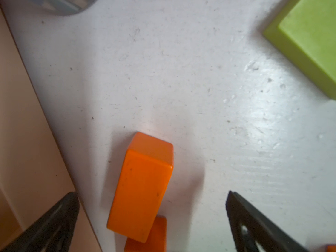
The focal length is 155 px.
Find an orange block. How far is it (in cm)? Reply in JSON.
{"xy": [141, 186], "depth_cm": 9.4}
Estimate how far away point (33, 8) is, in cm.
10.7
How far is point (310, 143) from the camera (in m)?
0.104
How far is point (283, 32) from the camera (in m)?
0.079
